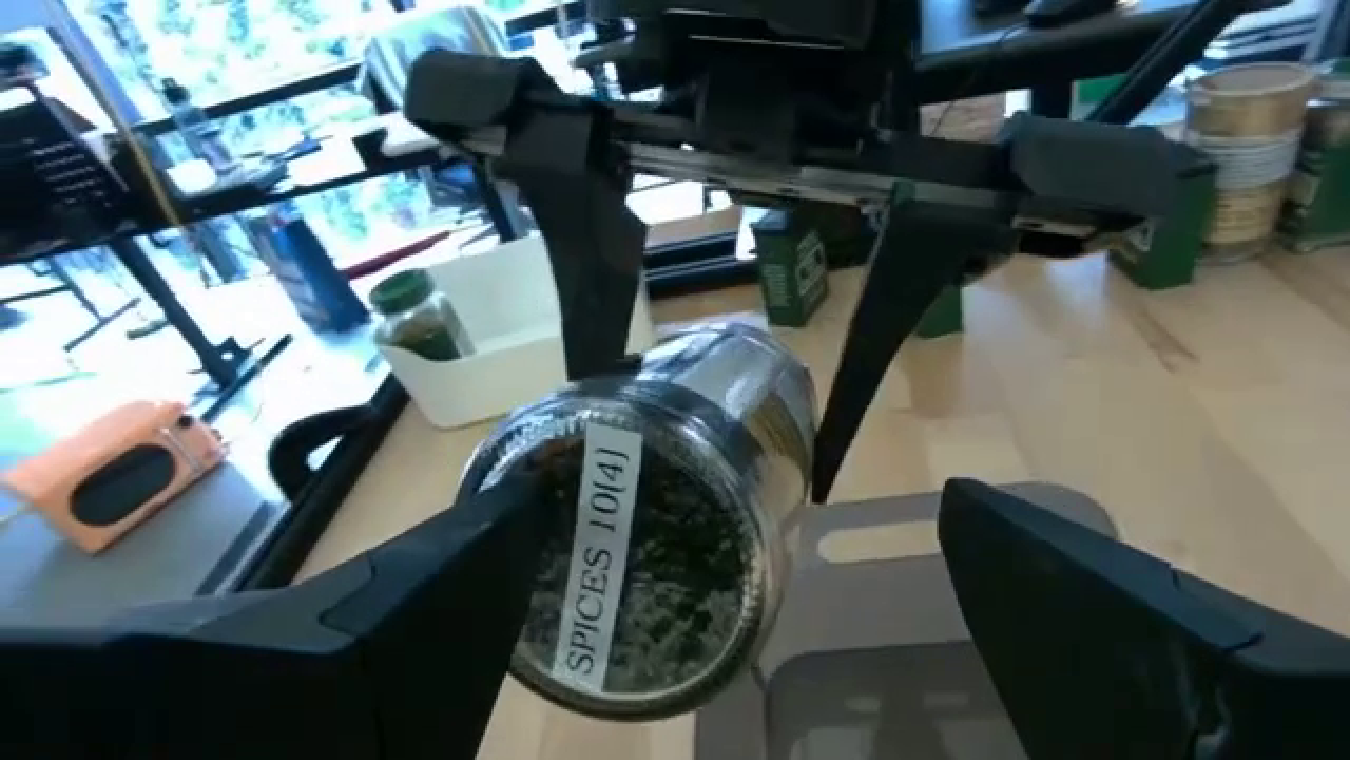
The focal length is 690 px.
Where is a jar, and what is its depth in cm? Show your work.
Position in the image: (418, 328)
Edges: (390, 276), (432, 359)
Span in the image = √((432 - 390)² + (359 - 276)²) = 93 px
Actual span ≈ 6.3 cm
Depth = focal length × actual span / span in the image = 690 × 6.3 / 93 = 46.7 cm
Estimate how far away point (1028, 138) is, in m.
0.138
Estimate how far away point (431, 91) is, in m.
0.159
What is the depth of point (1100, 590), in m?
0.071
